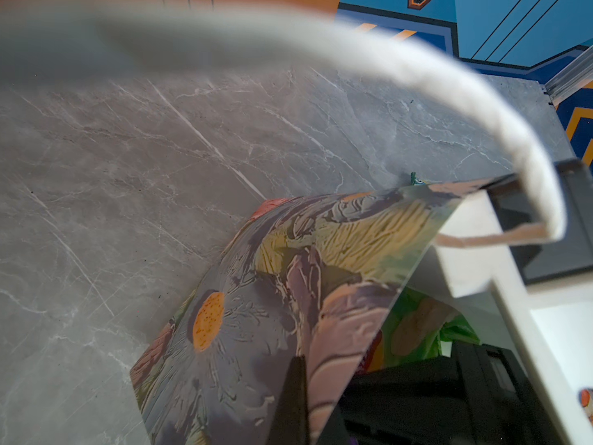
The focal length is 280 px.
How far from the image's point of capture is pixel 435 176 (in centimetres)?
46.7

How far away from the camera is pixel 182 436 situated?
14.4 centimetres

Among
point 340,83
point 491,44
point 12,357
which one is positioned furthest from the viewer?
point 491,44

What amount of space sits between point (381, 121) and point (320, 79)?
0.431 ft

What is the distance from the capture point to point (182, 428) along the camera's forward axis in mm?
149

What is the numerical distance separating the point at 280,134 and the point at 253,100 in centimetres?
7.3

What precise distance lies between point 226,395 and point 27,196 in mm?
371

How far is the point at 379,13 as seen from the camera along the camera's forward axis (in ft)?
1.56

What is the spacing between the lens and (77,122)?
38.4 cm

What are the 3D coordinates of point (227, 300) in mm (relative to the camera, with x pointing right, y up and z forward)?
(-43, -46, 178)

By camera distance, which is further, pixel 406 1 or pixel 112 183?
pixel 406 1

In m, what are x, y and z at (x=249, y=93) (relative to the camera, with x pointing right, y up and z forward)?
(-0.077, 0.199, 0.454)

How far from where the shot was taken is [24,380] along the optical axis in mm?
290

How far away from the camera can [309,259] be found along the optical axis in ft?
0.41

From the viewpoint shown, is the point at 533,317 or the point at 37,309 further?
the point at 37,309

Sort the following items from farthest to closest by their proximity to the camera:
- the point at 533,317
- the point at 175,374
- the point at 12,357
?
the point at 12,357
the point at 175,374
the point at 533,317

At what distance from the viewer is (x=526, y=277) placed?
83mm

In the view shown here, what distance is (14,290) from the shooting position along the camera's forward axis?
12.29 inches

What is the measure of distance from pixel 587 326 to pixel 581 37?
0.82m

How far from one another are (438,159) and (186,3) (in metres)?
0.48

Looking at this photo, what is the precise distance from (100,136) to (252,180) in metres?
0.21

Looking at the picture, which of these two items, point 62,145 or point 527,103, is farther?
point 527,103

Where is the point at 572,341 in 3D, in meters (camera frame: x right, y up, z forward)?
(0.089, -0.036, 0.085)
